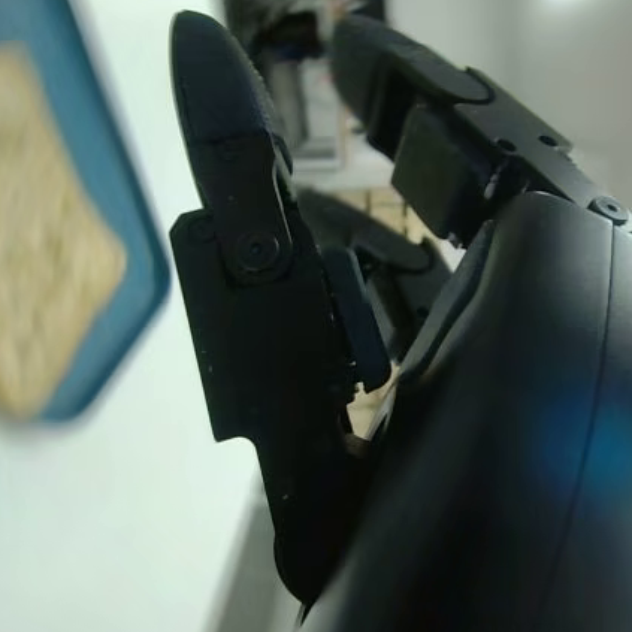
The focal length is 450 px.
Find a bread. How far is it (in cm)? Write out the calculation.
Pixel: (20, 262)
Edge pixels: (20, 45), (20, 416)
Size in pixels = 416 − 45 = 371 px
True size ≈ 17.4 cm
Distance from the camera = focal length × true size / size in pixels = 450 × 17.4 / 371 = 21.1 cm
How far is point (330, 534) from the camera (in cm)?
7.1
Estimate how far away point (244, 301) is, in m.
0.07
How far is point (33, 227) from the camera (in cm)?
21.4
